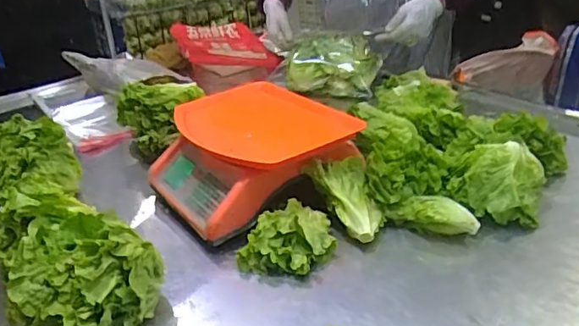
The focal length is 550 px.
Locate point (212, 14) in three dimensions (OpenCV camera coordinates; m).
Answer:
(-0.371, -0.717, 2.613)

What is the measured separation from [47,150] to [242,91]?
14.12 inches

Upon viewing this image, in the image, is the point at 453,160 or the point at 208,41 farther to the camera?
the point at 208,41

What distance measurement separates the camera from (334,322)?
2.112ft

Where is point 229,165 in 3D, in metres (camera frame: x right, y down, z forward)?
(-0.091, 0.004, 0.829)

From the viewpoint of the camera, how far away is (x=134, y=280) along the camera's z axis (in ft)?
1.992

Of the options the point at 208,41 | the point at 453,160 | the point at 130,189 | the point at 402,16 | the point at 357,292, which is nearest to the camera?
the point at 357,292

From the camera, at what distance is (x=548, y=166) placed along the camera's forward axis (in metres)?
0.915

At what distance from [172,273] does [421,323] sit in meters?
0.325

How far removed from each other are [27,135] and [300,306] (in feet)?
1.956

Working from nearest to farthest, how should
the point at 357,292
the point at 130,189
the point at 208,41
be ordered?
1. the point at 357,292
2. the point at 130,189
3. the point at 208,41

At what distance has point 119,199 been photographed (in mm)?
987

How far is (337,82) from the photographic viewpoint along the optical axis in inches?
51.47

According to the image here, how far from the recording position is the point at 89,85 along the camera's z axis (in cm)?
143.7

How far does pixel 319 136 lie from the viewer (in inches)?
37.05

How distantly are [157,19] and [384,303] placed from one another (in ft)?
6.580

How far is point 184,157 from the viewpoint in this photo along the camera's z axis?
0.910 m

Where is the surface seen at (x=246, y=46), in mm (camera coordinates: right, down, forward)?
(-135, -366, 1712)

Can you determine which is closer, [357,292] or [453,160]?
[357,292]

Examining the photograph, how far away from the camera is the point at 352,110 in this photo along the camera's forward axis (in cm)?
94.3

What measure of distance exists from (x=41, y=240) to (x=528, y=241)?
0.656 metres

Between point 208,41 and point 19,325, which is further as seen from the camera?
point 208,41

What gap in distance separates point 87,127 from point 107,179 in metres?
0.264
